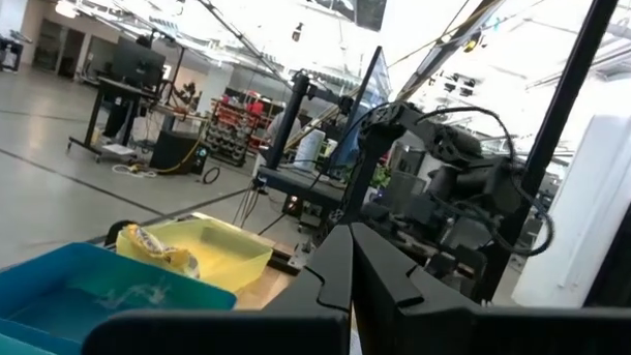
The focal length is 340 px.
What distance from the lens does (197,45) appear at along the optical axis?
534.5 cm

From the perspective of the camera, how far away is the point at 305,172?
1.571m

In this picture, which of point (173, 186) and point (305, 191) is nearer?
point (305, 191)

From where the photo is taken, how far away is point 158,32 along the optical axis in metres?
5.289

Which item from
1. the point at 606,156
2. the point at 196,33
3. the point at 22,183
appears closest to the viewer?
the point at 22,183

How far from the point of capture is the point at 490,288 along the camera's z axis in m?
0.759

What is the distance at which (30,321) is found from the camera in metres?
0.400

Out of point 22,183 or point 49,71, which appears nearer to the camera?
point 22,183

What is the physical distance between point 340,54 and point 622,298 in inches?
173.89

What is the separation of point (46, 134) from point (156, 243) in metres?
5.159

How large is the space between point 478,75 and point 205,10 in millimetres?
4258

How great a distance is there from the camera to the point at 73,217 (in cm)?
259.5

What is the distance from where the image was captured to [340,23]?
192.07 inches

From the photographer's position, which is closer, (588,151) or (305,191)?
(305,191)

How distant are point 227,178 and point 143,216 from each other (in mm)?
2451

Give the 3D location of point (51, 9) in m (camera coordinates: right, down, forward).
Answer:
(-4.457, -2.824, 5.617)

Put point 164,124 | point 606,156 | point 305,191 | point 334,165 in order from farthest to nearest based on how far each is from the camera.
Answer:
point 164,124 > point 606,156 > point 305,191 > point 334,165

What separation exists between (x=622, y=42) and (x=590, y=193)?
1519 mm

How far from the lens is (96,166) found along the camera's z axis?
12.937ft

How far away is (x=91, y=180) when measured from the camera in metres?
3.462

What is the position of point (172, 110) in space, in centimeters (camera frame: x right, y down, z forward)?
(-213.7, -100.1, 498.5)

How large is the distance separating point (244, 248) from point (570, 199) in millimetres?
4065

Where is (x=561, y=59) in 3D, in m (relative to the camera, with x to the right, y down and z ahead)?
(2.974, -1.428, 4.000)
